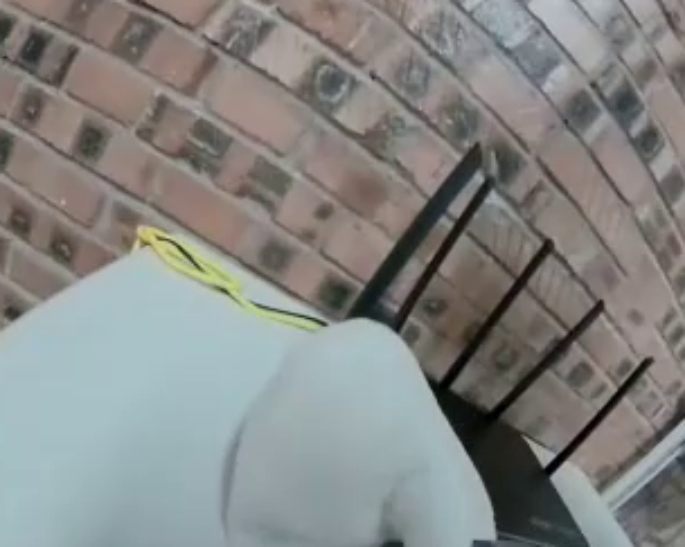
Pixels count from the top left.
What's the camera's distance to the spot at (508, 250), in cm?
Roughly 39.8 centimeters.
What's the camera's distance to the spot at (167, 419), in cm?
Roughly 17.0 centimeters.
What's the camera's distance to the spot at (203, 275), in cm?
Roughly 32.0 centimeters.
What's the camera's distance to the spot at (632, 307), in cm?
Roughly 41.2 centimeters.
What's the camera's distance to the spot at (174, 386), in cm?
Roughly 19.6 centimeters.
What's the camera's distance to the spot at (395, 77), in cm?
Roughly 35.6 centimeters.
